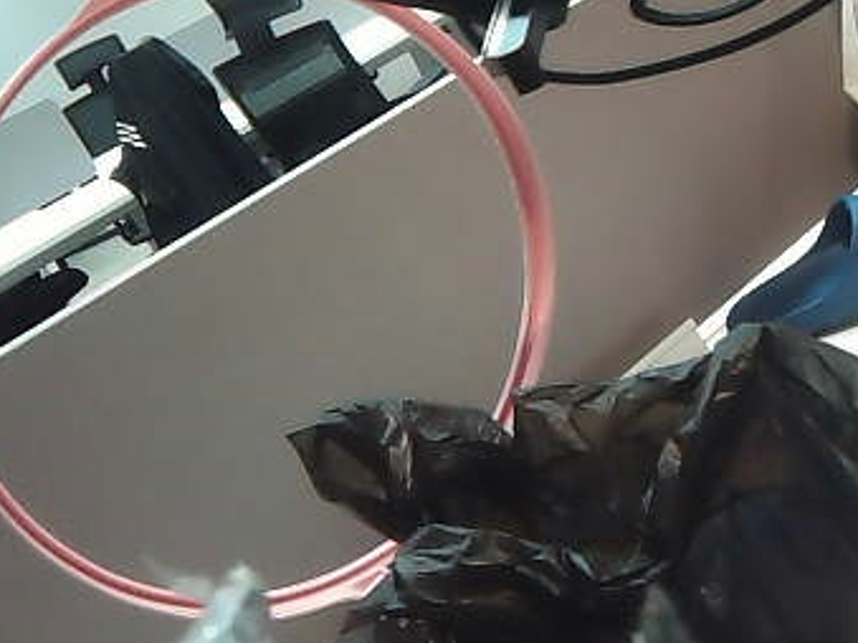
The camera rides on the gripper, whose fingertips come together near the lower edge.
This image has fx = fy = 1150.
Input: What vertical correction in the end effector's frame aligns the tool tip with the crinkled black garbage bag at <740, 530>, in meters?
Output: 0.152 m down
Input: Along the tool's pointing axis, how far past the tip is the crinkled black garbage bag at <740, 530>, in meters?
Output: 0.160 m
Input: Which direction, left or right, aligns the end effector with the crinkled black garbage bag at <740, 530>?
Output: Right
